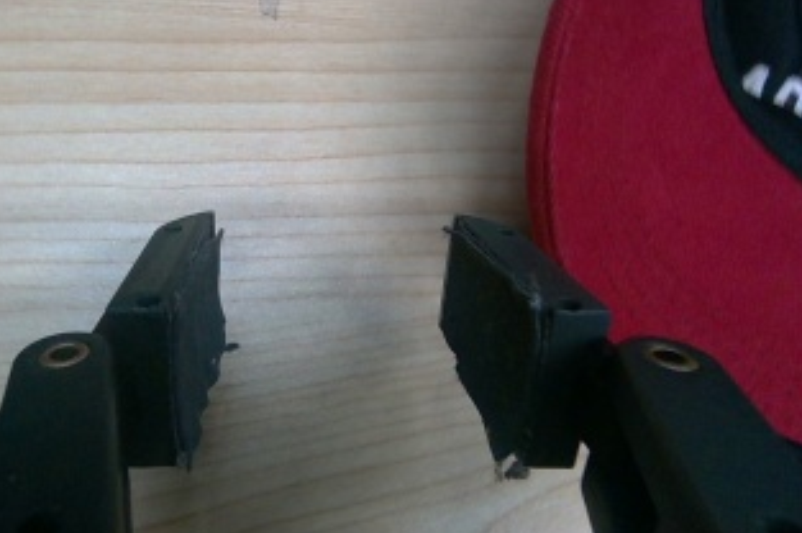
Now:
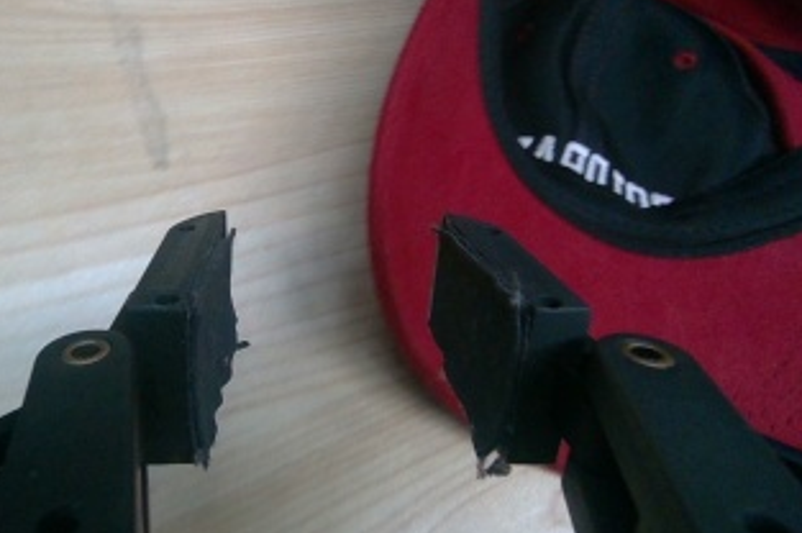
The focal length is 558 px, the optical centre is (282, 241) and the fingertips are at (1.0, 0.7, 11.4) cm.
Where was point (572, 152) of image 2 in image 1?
[791, 90]
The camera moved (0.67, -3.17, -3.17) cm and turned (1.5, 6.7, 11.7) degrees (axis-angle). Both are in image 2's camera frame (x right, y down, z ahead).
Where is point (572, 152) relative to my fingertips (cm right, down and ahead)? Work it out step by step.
In image 1: (791, 90)
Lens distortion: small
Without the rotation = (791, 90) rotated by (-1.5, -6.7, -11.7) degrees = (645, 34)
Shift in y = 34 − 152 = -118 px
Pixels from centre = 34 − 241 = -207 px
Depth = (focal length × move down − pixels from centre × move ahead) / shift = (558 × (-3.17) − (-207) × (-3.17)) / (-118) = (-1768.86 − 656.19) / (-118) = -2425.05 / (-118) = 20.6 cm
Right of the camera = (x − centre x) × depth / focal length = (572 − 282) × 20.6 / 558 = 10.7 cm
Down from the camera = (y − centre y) × depth / focal length = (152 − 241) × 20.6 / 558 = -3.3 cm
From the fingertips = (right, down, depth) − fingertips = (10.7, -3.3, 20.6) − (1.0, 0.7, 11.4) = (9.7, -4.0, 9.2) cm
Is that point where the fingertips would close? no
